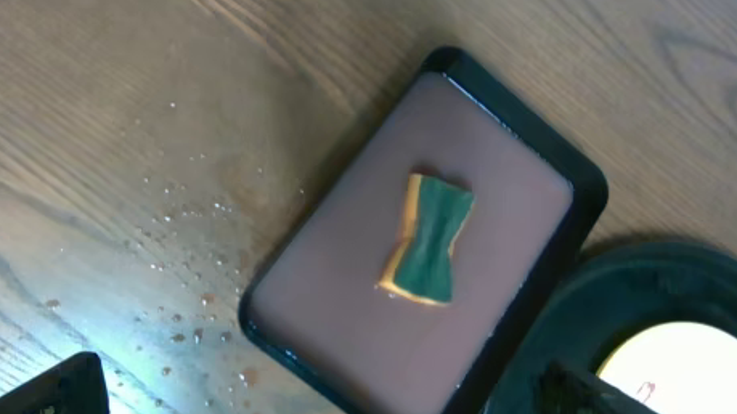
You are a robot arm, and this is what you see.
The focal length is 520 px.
Input: Need the farther of pixel 32,129 and pixel 42,381 from the camera.
Output: Pixel 32,129.
Input: Need to know if pixel 623,5 is further from the camera than pixel 201,32.
Output: Yes.
Input: What is the direct line distance between pixel 201,32 and pixel 365,211?
Output: Around 18.9 cm.
Input: Checking: how far is pixel 5,318 from my camera right now?
Output: Around 33.1 cm.
